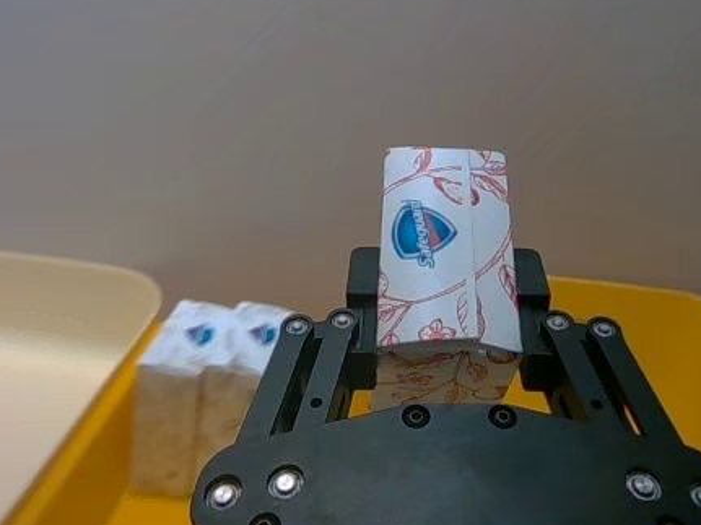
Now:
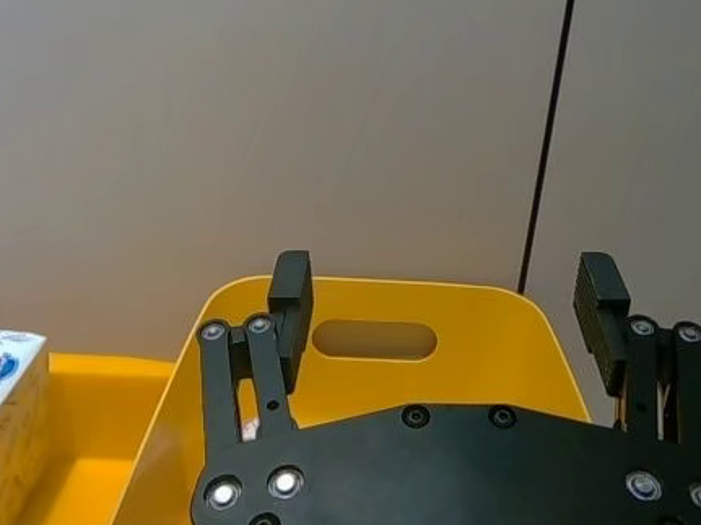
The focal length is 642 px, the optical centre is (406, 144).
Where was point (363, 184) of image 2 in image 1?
[570, 189]
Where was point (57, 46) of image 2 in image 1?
[312, 57]
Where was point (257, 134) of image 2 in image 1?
[479, 140]
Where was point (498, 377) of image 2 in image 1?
[682, 379]
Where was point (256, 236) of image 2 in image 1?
hidden
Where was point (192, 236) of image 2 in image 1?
hidden
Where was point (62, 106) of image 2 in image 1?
[309, 110]
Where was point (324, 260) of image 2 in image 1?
hidden
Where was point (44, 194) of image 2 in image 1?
[282, 187]
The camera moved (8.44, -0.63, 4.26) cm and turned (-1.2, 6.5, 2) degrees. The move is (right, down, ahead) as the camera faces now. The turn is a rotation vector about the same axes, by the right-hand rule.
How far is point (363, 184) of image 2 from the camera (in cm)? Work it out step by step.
Match in image 1: (570, 189)
Lens distortion: small
Without the rotation = (570, 189) rotated by (1.2, -6.5, -2) degrees = (495, 170)
Parallax in x = 495 - 363 = 132 px
Pixels from centre = 495 - 406 = 89 px
Depth = (focal length * move right - pixels from centre * move ahead) / parallax = (642 * 8.44 - 89 * 4.26) / 132 = (5418.48 - 379.14) / 132 = 5039.34 / 132 = 38.2 cm
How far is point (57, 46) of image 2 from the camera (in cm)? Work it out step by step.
Match in image 1: (312, 57)
Lens distortion: small
Without the rotation = (312, 57) rotated by (1.2, -6.5, -2) degrees = (232, 46)
Parallax in x = 232 - 57 = 175 px
Pixels from centre = 232 - 406 = -174 px
Depth = (focal length * move right - pixels from centre * move ahead) / parallax = (642 * 8.44 - (-174) * 4.26) / 175 = (5418.48 - (-741.24)) / 175 = 6159.72 / 175 = 35.2 cm
